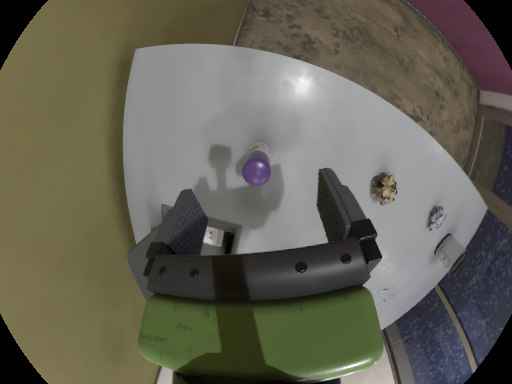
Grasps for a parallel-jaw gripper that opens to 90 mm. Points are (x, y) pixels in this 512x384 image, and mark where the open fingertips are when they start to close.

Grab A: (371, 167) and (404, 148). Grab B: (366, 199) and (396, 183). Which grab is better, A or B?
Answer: B

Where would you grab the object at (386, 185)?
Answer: [[380, 163], [381, 206]]

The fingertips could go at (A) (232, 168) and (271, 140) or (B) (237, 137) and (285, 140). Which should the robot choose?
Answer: A

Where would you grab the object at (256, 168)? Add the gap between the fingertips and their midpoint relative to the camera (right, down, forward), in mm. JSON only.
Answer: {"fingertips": [[234, 159], [280, 166]], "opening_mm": 47, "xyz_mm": [2, -29, 171]}

